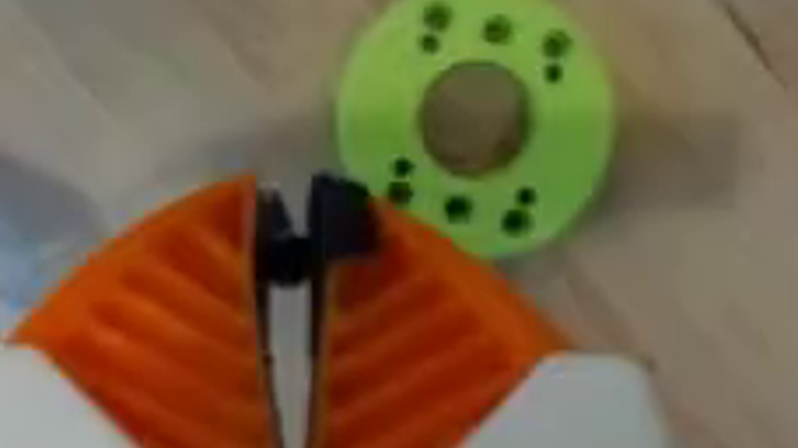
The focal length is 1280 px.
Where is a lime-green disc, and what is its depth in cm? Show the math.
Position in the image: (470, 120)
Edges: (359, 38), (601, 179)
Span in pixels = √((601 - 359)² + (179 - 38)²) = 280 px
True span ≈ 8.7 cm
Distance from the camera = focal length × true span / span in pixels = 1280 × 8.7 / 280 = 39.8 cm
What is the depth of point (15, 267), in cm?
42.1
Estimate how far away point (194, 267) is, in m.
0.175
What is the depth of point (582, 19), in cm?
41.7
